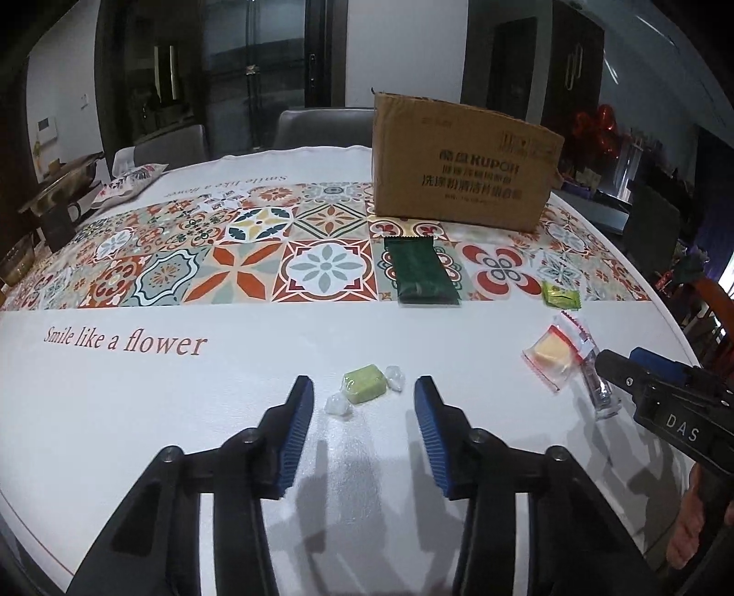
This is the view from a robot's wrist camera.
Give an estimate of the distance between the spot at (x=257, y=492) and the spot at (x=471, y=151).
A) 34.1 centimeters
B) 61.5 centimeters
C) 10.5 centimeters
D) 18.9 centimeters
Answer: A) 34.1 centimeters
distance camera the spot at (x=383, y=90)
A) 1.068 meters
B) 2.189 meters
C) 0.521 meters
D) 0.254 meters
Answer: A) 1.068 meters
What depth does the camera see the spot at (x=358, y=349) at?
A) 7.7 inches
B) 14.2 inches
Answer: A) 7.7 inches
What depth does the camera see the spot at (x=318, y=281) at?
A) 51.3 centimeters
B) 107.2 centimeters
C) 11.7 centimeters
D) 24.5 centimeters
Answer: D) 24.5 centimeters
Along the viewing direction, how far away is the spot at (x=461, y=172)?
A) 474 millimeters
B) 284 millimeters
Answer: B) 284 millimeters
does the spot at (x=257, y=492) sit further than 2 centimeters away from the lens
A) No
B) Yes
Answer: B) Yes
